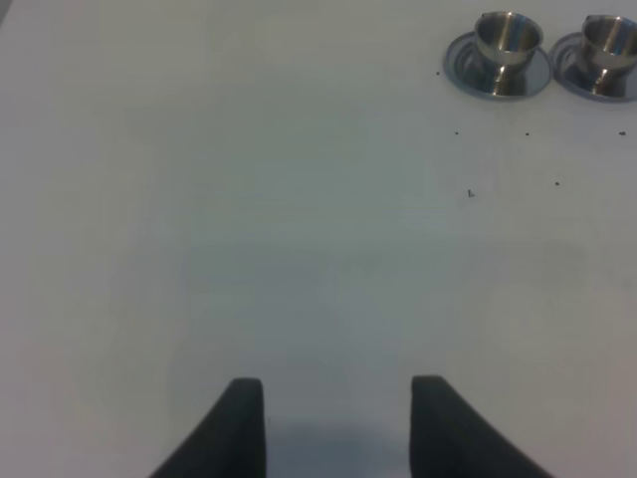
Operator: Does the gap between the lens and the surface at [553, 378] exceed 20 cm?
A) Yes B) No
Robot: A) Yes
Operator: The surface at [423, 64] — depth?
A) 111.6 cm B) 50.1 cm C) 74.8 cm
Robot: B) 50.1 cm
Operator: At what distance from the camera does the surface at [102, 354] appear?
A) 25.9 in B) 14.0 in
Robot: B) 14.0 in
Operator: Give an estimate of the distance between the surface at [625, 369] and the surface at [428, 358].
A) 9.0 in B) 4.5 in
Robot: B) 4.5 in
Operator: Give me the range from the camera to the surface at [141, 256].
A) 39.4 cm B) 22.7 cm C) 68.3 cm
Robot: A) 39.4 cm
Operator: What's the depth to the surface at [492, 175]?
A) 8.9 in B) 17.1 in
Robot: B) 17.1 in
